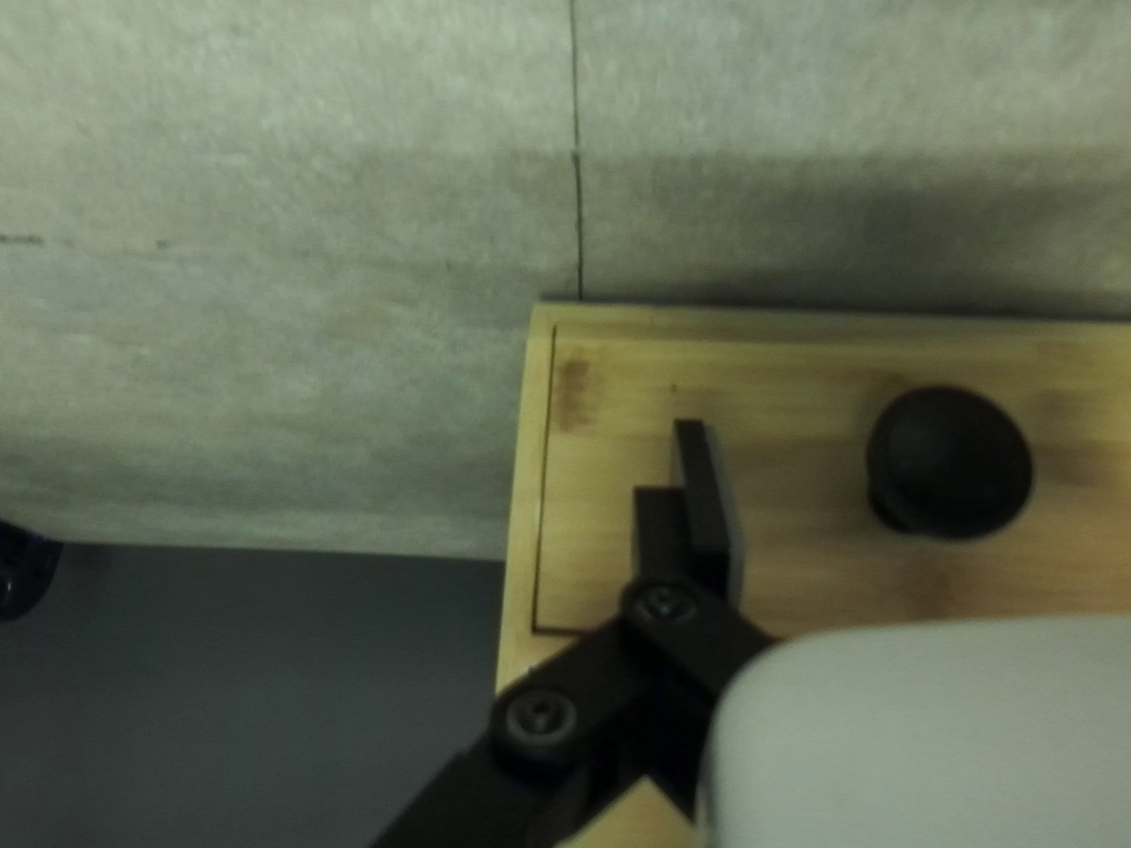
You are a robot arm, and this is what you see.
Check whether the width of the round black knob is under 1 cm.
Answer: Nope
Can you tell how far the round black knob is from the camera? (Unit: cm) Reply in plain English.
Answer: I'd estimate 15.8 cm.
